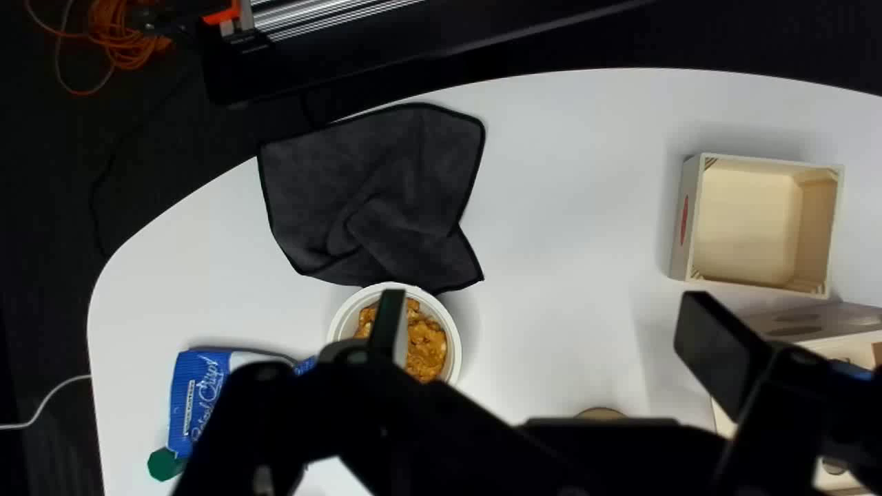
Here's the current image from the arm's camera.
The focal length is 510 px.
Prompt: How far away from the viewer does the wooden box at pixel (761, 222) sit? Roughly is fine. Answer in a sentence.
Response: Its depth is about 0.55m.

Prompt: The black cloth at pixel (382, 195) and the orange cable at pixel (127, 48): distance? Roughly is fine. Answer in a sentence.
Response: It's about 1.31m.

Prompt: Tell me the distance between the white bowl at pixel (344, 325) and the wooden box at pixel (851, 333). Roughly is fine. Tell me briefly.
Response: Close to 0.50m.

